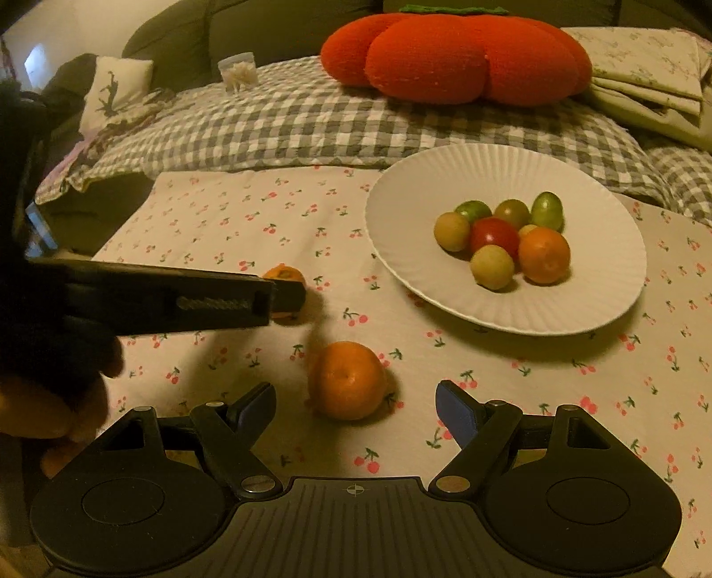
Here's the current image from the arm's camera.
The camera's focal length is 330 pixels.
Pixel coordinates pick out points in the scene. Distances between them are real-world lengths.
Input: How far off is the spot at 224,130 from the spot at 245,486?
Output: Around 457 mm.
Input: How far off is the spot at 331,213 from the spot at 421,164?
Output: Around 92 mm.
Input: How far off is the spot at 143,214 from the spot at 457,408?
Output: Around 466 mm.
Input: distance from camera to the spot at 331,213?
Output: I'd say 292 mm.
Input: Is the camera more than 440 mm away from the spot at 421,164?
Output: No.
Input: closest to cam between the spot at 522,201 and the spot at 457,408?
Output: That's the spot at 457,408.
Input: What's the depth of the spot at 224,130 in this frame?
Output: It's about 383 mm away.
